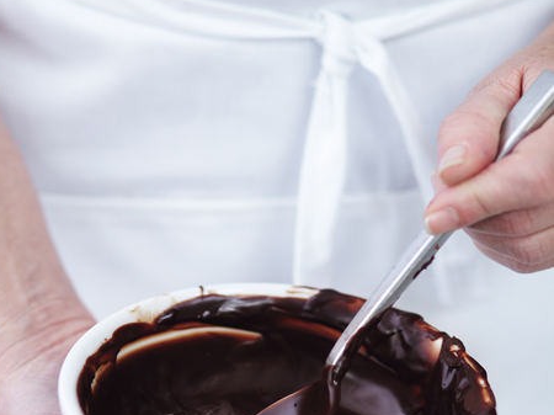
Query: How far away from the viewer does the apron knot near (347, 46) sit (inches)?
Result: approx. 19.1 inches
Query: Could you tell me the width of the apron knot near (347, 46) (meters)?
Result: approx. 0.030 meters
